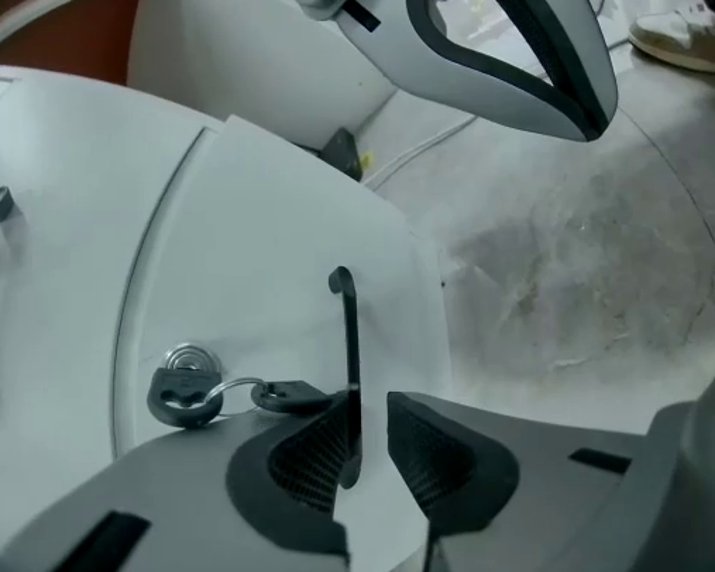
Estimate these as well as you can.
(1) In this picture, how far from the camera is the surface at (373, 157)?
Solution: 45.6 centimeters
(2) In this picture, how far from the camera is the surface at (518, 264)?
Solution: 19.0 centimeters
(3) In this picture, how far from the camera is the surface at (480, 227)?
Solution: 23.0 centimeters
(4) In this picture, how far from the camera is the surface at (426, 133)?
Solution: 32.8 centimeters
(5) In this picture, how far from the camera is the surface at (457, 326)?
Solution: 23.2 centimeters
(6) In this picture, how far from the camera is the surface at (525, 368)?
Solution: 16.5 centimeters
